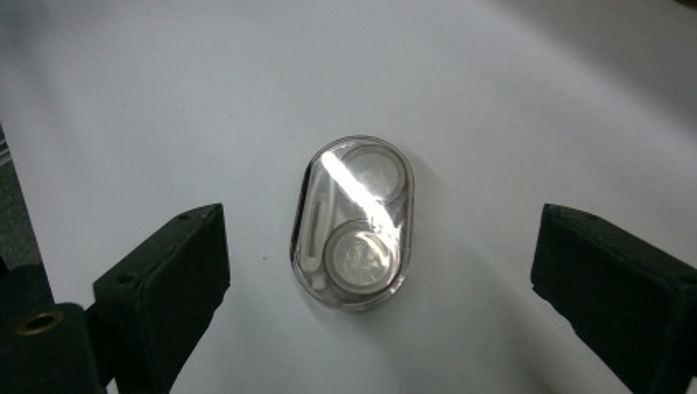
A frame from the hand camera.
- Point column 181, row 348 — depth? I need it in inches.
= 2.8
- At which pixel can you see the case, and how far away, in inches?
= column 354, row 224, 4.9in
